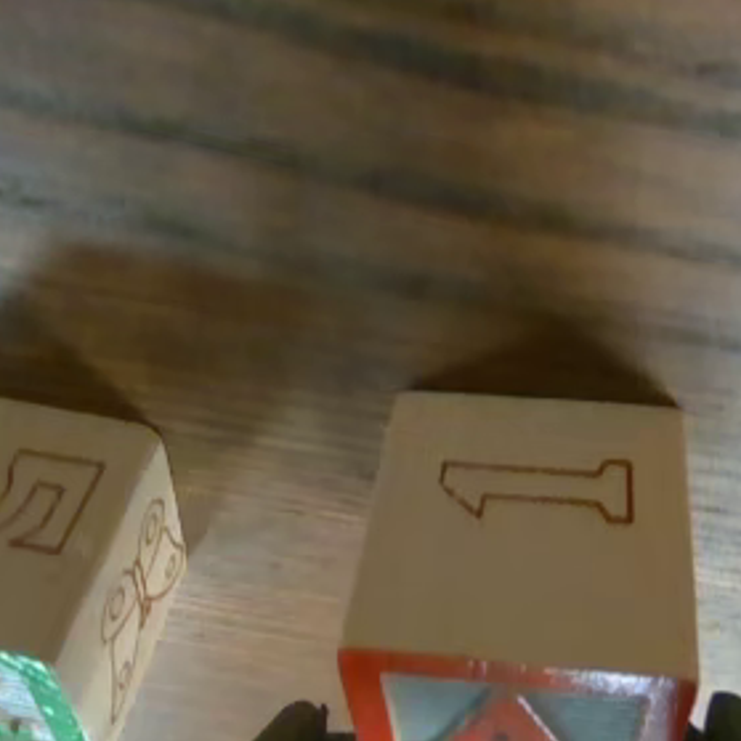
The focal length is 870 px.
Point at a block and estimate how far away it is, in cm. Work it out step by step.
Position in the image: (521, 667)
Edges: (353, 588), (695, 612)
Size in the image = √((695 - 353)² + (612 - 588)²) = 343 px
Real size ≈ 3.1 cm
Distance from the camera = focal length × real size / size in the image = 870 × 3.1 / 343 = 7.9 cm
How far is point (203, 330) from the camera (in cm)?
9.0
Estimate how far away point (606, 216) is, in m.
0.074
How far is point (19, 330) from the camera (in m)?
0.094
